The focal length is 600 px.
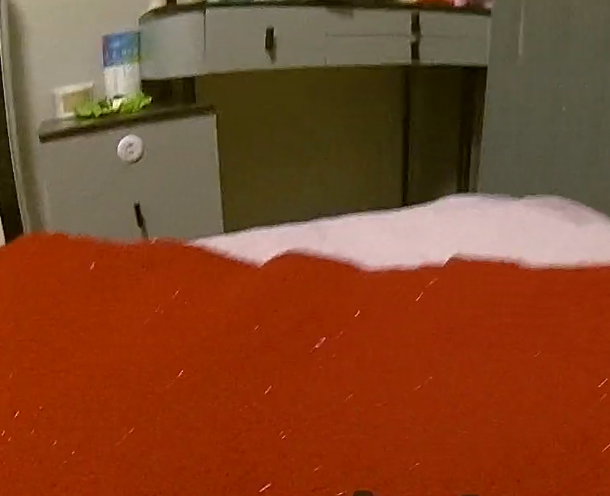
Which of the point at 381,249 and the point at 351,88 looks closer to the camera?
the point at 381,249

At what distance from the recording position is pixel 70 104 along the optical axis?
1.49 m

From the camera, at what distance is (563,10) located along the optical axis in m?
1.32

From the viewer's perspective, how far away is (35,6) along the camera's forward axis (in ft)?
4.75

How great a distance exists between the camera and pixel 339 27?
142.4 centimetres

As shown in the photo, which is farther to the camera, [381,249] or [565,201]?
[565,201]

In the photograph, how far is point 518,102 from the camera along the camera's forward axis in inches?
59.65

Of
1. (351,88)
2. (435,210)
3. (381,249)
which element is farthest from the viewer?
(351,88)

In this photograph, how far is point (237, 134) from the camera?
5.870ft

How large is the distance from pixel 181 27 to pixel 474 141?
0.91 metres

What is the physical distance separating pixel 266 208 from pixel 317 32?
65.5 cm

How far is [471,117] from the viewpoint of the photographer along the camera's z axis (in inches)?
68.97

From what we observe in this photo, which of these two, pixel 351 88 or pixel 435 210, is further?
pixel 351 88

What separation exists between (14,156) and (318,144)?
931 millimetres

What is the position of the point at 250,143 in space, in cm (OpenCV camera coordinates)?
(-16.8, -31.7, 181.8)

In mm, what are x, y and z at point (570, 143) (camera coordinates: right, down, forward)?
(629, -276, 1363)

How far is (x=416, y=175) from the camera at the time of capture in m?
2.02

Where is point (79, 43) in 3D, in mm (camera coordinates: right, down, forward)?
(-627, -577, 1521)

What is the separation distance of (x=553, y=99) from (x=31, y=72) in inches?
53.56

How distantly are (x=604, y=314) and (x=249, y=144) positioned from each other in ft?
5.32

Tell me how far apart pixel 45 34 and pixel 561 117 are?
135.8cm

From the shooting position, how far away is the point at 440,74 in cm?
184.4

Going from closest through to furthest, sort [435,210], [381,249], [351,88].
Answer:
1. [381,249]
2. [435,210]
3. [351,88]
